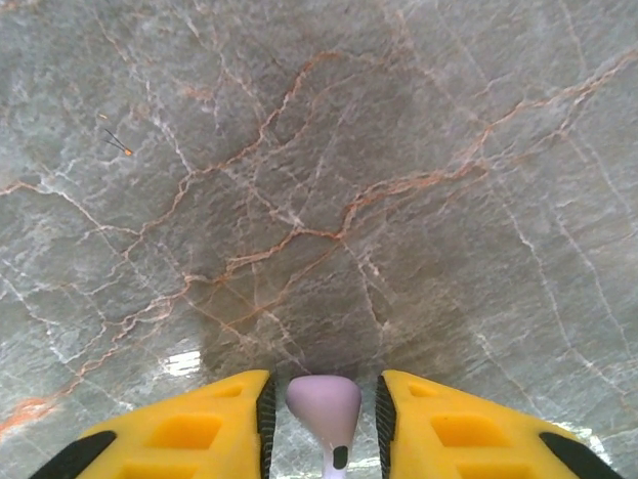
**Question:** I need to know: is pixel x=593, y=334 over 0.2 m from the camera? Format: JSON
**Answer:** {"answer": false}

**Question:** How far is the lilac earbud located at x=324, y=402 from me, looking through this camera? I need it in m. Format: JSON
**Answer:** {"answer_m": 0.083}

**Question:** Where along the depth axis is pixel x=129, y=54, counting from the camera? I need it in m. Format: JSON
**Answer:** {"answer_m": 0.071}

**Question:** How far does the camera sit from pixel x=325, y=367? I need it in m. Format: JSON
**Answer:** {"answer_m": 0.092}

**Question:** Please tell me the depth of pixel x=480, y=142 as seen from the camera. I need it in m. Format: JSON
**Answer:** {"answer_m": 0.075}

**Question:** I'm wondering how far pixel x=480, y=142 is from the lilac earbud located at x=324, y=402. I need it in m. Format: JSON
**Answer:** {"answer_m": 0.061}

